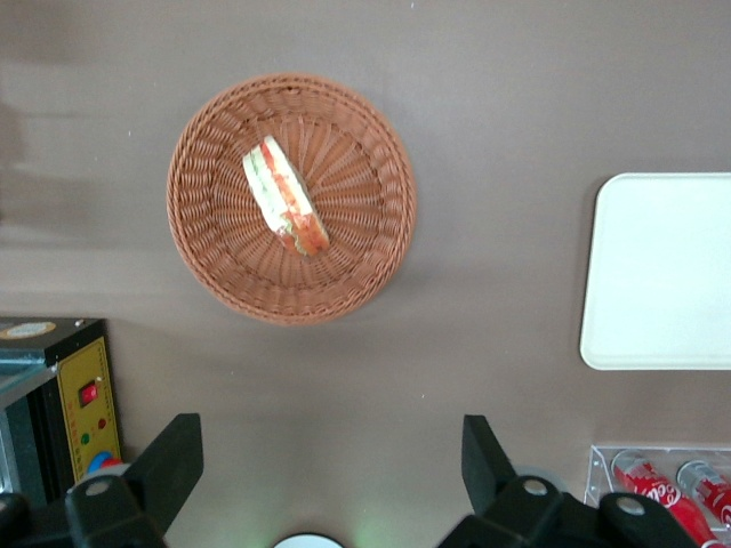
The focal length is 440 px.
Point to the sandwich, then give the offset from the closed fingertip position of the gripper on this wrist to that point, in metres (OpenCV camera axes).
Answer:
(284,196), offset (-0.076, -0.140, 0.302)

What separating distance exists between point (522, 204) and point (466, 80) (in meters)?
0.170

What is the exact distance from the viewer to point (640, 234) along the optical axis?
22.73 inches

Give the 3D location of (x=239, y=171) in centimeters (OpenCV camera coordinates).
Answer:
(-16.2, -13.5, 55.4)

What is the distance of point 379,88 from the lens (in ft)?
1.783

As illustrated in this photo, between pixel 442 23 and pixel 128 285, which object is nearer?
pixel 442 23

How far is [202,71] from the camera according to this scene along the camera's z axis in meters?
0.542

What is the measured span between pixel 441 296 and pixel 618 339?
10.04 inches

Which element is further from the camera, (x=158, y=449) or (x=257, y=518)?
(x=257, y=518)

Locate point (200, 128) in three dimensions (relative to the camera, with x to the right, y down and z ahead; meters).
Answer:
(-0.192, -0.173, 0.504)

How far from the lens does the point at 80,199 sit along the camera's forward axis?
1.904ft

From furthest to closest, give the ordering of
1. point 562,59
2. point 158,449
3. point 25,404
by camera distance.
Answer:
point 562,59
point 25,404
point 158,449

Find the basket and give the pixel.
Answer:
(367,246)

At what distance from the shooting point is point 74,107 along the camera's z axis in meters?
0.554

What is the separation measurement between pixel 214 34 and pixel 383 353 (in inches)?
18.10

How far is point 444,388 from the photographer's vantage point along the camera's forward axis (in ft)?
2.081

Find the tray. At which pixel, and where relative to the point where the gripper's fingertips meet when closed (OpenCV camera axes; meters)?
(664, 271), offset (0.407, -0.064, 0.424)

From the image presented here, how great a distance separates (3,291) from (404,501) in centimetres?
65.3

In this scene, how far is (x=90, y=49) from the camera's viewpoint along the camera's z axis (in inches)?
21.22

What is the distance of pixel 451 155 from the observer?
561 millimetres
